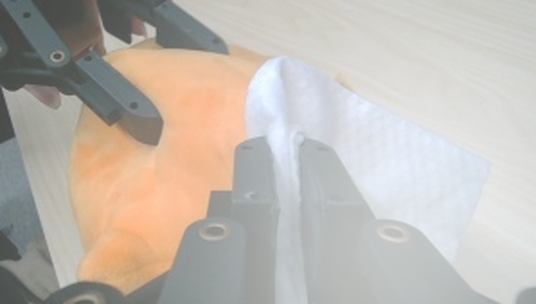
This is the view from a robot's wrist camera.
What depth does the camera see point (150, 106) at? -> Roughly 135 millimetres
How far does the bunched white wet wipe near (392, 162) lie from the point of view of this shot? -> Roughly 138 millimetres
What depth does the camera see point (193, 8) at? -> Roughly 392 millimetres
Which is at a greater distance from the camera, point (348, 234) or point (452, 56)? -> Point (452, 56)
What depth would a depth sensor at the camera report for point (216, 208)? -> Roughly 89 millimetres
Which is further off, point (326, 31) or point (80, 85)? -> Point (326, 31)
